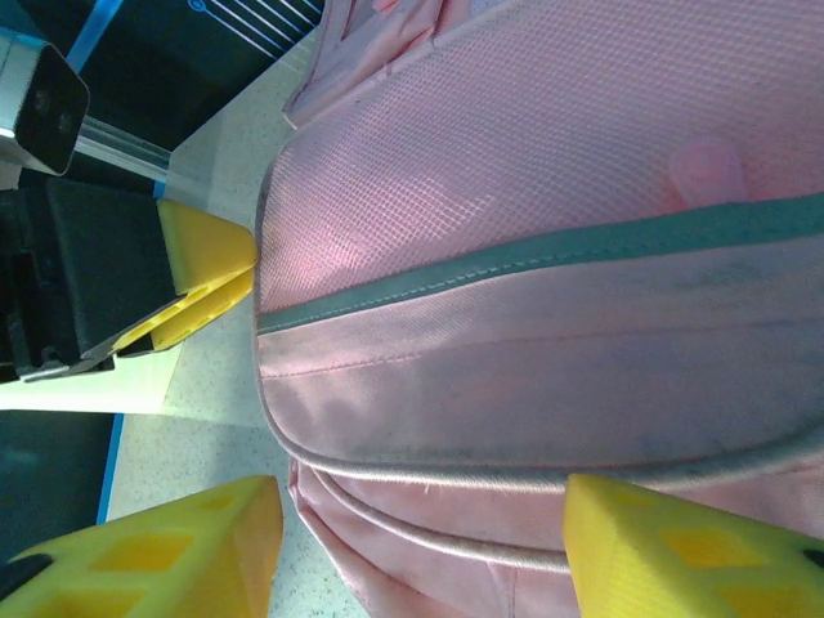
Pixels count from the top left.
Would packing the teal strip at pixel (782, 219) away shrink the tally of items left of the gripper in the camera's view?
A) no
B) yes
A

Poking the teal strip at pixel (782, 219) so it moves toward the image's vertical centre line: left or right side?
A) right
B) left
A

If the backpack at pixel (542, 211) swapped spots with whatever lies at the centre of the frame, would the backpack at pixel (542, 211) head left or right?
A) left
B) right
A

